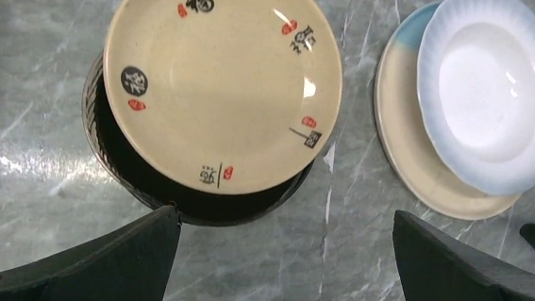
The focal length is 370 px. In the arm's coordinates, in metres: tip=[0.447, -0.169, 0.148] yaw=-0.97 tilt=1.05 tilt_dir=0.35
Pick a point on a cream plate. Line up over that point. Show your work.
Cream plate: pixel (223, 66)
Spot straight below the gripper: (230, 216)
Offset right in the image: about -0.009 m
Offset up in the image: about 0.100 m
Image right, in the arm's axes = (cos(yaw), sin(yaw)) = (cos(-0.97), sin(-0.97)) = (0.565, -0.825)
Image up, in the arm's axes = (-sin(yaw), cos(yaw)) = (0.825, 0.565)
Move = offset right * image right + offset up * image up = -0.009 * (0.565, -0.825) + 0.100 * (0.825, 0.565) = (0.077, 0.064) m
Target = tip + move = (0.447, -0.169) + (0.077, 0.064) = (0.524, -0.105) m
Length of the move = sqrt(0.077^2 + 0.064^2) = 0.100 m
Lined up before moving (within 0.02 m)? 0.100 >= 0.02, so no
